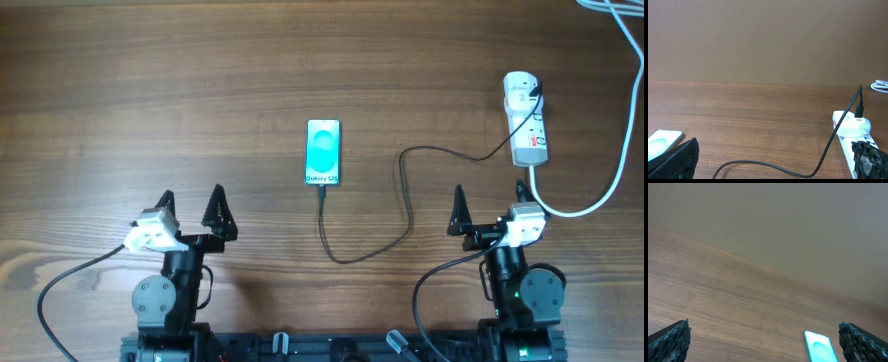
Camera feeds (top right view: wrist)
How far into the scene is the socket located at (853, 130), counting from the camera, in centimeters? It's about 31.9 centimeters away.
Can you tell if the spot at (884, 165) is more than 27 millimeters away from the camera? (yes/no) yes
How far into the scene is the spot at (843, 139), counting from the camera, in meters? Depth: 0.328 meters.
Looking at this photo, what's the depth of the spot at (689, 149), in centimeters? Maybe 8.8 centimeters.
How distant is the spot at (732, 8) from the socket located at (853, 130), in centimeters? 51.9 centimeters
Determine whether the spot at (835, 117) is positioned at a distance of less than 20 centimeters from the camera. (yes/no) no
